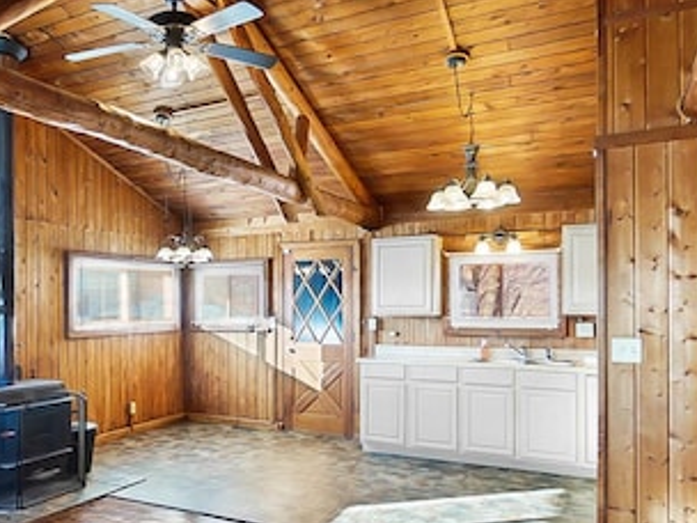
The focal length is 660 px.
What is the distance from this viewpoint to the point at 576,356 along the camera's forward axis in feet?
22.5

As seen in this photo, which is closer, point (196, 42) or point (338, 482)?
point (196, 42)

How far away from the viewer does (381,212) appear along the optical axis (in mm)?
7609

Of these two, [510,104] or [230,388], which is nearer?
[510,104]

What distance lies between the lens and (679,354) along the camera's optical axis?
3555 mm

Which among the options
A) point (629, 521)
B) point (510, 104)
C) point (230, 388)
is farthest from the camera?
point (230, 388)

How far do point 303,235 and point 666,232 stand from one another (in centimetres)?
489

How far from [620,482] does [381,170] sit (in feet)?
13.6

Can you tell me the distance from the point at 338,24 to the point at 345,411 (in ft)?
14.2

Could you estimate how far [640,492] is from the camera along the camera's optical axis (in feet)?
11.6

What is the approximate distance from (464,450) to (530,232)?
7.39 feet

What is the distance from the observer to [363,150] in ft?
22.2

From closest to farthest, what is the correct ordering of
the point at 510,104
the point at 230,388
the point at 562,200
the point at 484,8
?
the point at 484,8 < the point at 510,104 < the point at 562,200 < the point at 230,388

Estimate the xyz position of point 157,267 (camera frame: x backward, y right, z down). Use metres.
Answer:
(-8.00, -2.41, 0.07)

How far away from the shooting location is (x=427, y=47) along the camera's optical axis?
5.35 metres

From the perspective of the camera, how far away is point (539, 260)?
23.2 feet

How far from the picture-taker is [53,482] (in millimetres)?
4884

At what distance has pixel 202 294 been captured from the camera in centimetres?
850

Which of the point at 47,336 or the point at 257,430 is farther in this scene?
the point at 257,430

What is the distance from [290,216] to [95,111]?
2713 mm

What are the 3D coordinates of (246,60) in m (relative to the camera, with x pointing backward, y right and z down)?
(-3.73, -0.59, -1.10)

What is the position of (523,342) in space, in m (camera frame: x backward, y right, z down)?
(-7.07, 1.67, 0.84)

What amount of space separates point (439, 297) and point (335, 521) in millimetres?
3177
